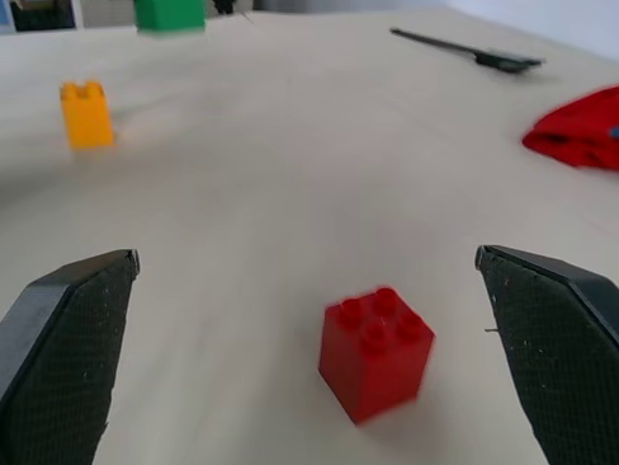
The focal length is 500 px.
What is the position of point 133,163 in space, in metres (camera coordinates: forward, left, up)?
(0.350, 0.125, 0.049)

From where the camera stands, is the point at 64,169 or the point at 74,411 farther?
the point at 64,169

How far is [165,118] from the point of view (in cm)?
40.9

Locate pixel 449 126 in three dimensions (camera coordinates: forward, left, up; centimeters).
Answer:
(44.4, -12.3, 9.3)

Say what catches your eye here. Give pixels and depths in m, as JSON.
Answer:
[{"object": "red cube", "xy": [377, 352], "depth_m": 0.174}]

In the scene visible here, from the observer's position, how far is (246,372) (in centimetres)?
20.9

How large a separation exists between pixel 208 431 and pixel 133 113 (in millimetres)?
307

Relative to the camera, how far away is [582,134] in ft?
1.29

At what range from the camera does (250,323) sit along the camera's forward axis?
23.1 centimetres

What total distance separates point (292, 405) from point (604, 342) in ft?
0.48

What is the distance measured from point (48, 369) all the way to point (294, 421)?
0.14 meters

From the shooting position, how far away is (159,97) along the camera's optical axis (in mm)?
448

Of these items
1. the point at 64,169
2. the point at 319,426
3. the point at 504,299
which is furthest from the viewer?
the point at 64,169

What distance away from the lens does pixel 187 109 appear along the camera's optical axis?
429 millimetres

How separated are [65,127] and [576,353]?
1.312 feet

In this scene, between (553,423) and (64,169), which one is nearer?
(553,423)

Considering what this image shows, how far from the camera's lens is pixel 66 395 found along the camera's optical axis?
6.8 centimetres

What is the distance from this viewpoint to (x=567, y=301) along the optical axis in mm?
75
